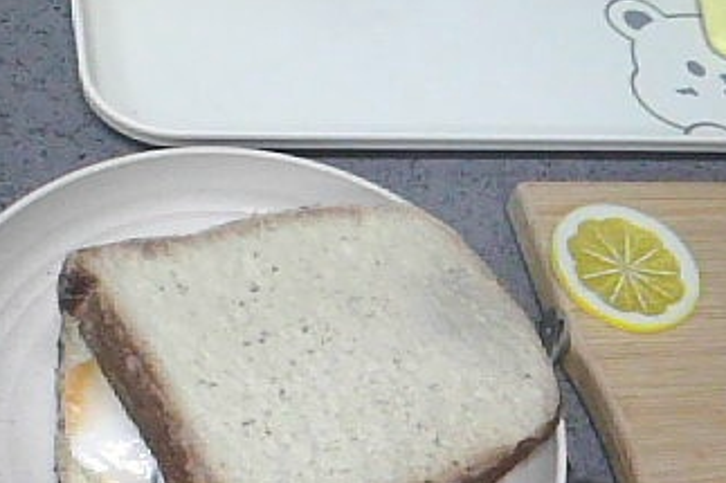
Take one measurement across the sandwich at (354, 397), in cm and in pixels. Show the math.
True span: about 15.4 cm
Edges: (58, 454), (548, 361)
Span in the image = sqrt((548 - 58)^2 + (454 - 361)^2) = 499 px
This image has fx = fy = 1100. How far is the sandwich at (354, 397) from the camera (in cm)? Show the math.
Distance from the camera = focal length * true span / span in the image = 1100 * 15.4 / 499 = 33.9 cm
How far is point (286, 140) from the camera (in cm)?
42.6
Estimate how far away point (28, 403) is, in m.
0.34
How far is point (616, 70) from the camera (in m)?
0.51
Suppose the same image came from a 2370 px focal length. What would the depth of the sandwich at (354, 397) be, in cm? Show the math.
Distance from the camera = focal length * true span / span in the image = 2370 * 15.4 / 499 = 73.1 cm
